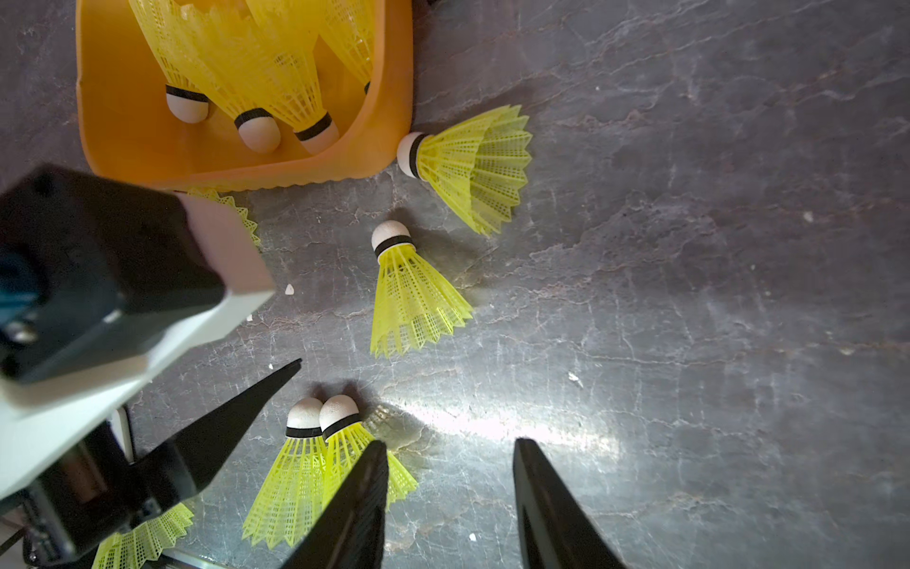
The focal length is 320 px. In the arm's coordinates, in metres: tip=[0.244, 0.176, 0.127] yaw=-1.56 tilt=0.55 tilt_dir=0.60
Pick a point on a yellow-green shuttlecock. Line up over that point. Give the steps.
Yellow-green shuttlecock: pixel (286, 510)
Going straight down, the gripper lands at: (509, 360)
Gap right in the image: about -0.135 m
Gap up in the image: about -0.092 m
Image right, in the arm's axes = (cos(yaw), sin(yaw)) = (cos(-1.56), sin(-1.56)) = (0.011, -1.000)
Image up, in the arm's axes = (-sin(yaw), cos(yaw)) = (1.000, 0.011)
Move = gap right * image right + gap up * image up = -0.135 * (0.011, -1.000) + (-0.092) * (1.000, 0.011) = (-0.093, 0.134) m
New position = tip + move = (0.244, 0.176) + (-0.093, 0.134) = (0.151, 0.310) m
Length of the move = sqrt((-0.093)^2 + 0.134^2) = 0.163 m
Lined up to begin with (within 0.02 m)? 0.163 >= 0.02, so no
